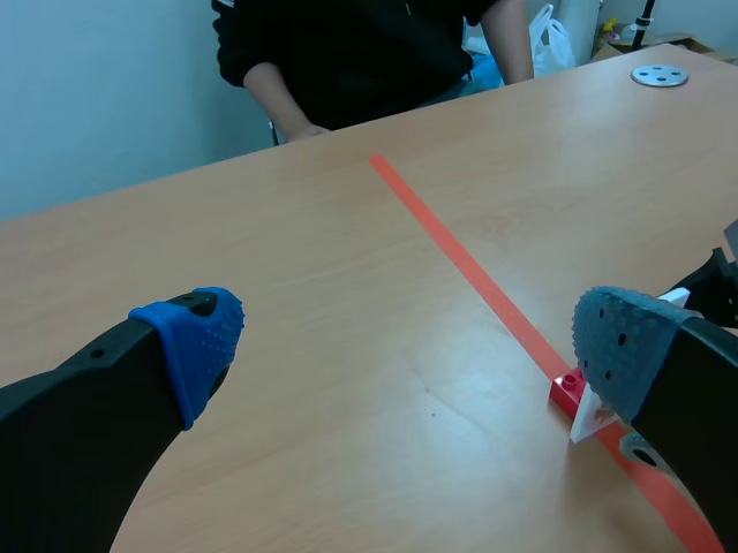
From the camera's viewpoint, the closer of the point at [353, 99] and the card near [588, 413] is the card near [588, 413].
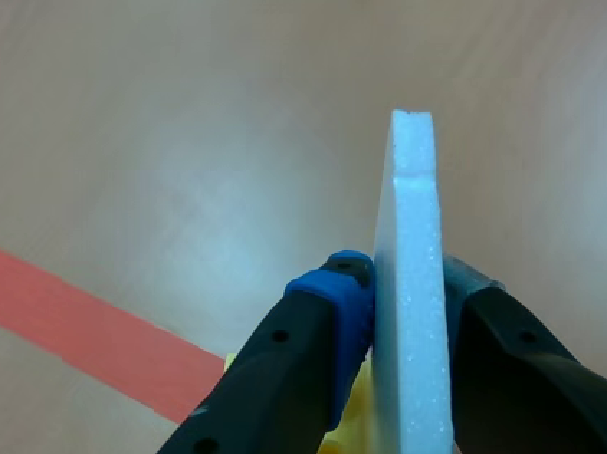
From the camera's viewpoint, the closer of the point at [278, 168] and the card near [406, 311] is the card near [406, 311].
